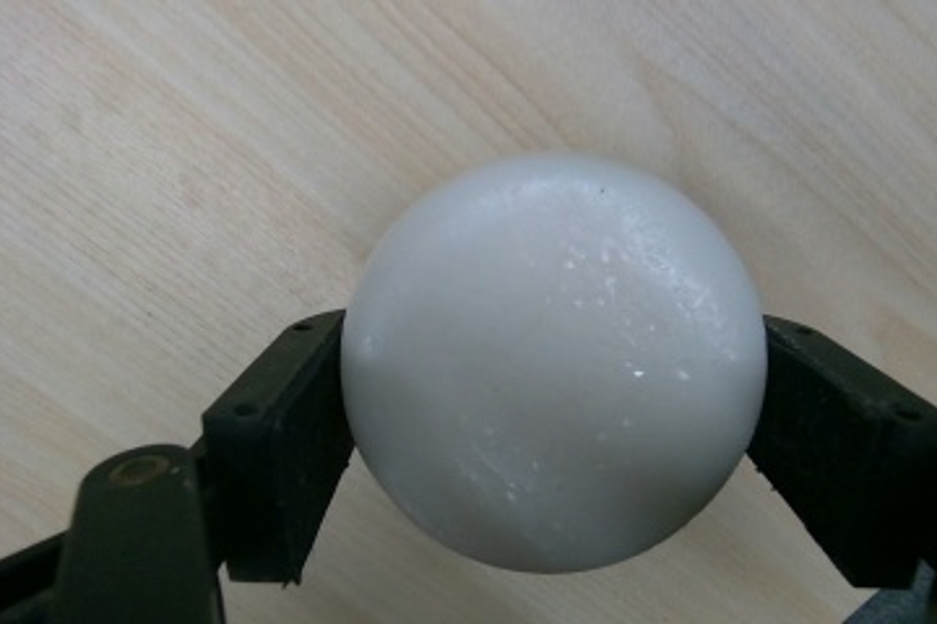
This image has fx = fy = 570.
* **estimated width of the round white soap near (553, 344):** 2 in
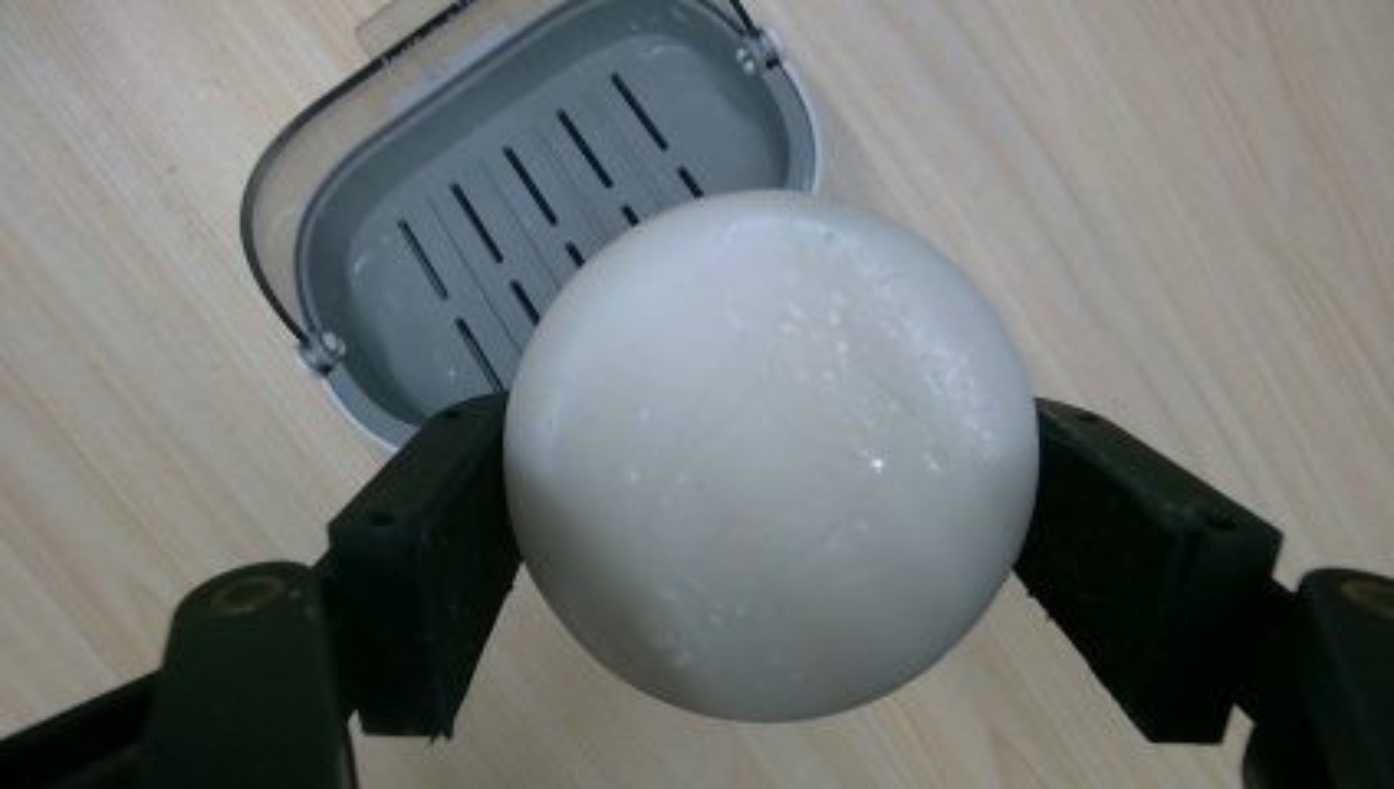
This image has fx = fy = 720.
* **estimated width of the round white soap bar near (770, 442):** 2 in
